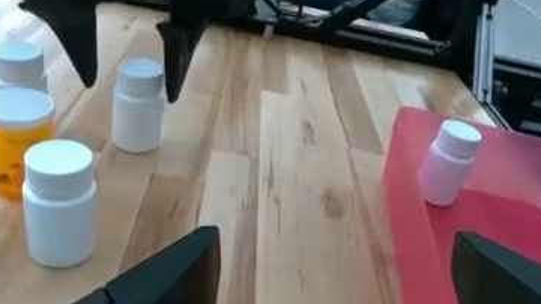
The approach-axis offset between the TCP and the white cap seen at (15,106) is 21.3 centimeters.
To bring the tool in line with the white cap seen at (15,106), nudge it left.
